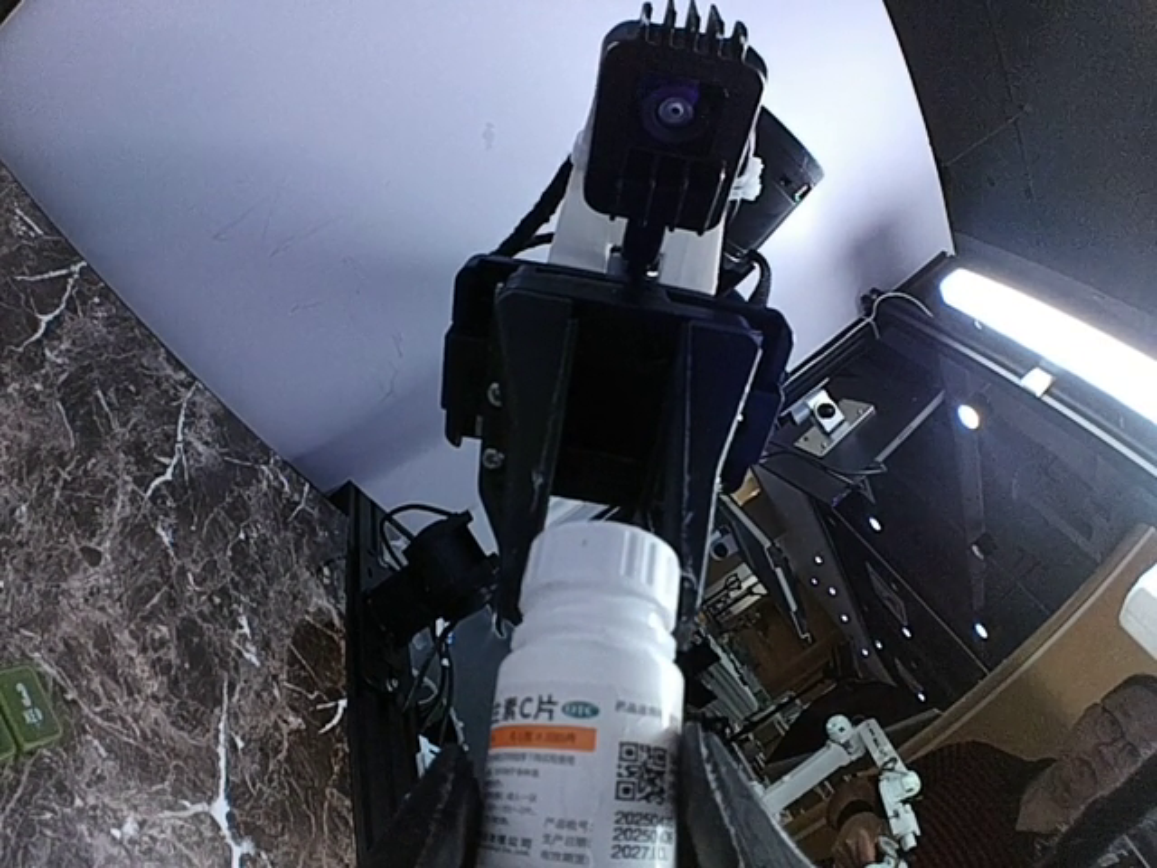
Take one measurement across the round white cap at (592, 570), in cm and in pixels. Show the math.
True span ≈ 2.7 cm
Edges: (528, 562), (679, 581)
Apparent span = √((679 - 528)² + (581 - 562)²) = 152 px
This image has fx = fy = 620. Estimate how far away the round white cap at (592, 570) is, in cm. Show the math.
Distance from the camera = focal length · true span / apparent span = 620 · 2.7 / 152 = 11.0 cm
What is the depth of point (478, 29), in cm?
53.8
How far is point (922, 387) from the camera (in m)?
0.746
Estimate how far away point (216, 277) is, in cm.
58.9
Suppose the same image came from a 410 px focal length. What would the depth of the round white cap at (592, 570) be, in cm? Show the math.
Distance from the camera = focal length · true span / apparent span = 410 · 2.7 / 152 = 7.3 cm
